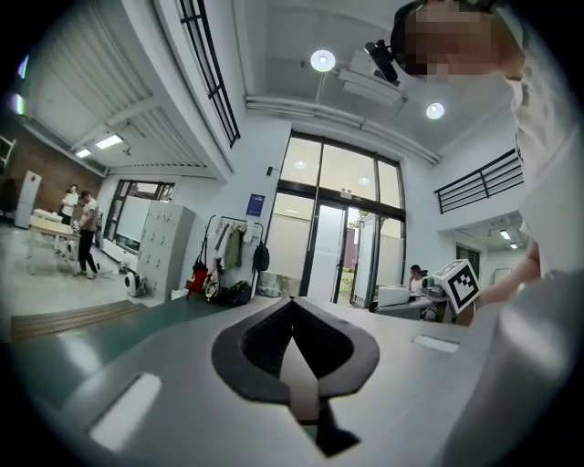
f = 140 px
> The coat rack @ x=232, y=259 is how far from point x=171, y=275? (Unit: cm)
about 136 centimeters
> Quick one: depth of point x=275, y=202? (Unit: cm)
about 301 centimeters
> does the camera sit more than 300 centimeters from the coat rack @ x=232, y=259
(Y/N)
N
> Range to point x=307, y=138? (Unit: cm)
about 342 centimeters
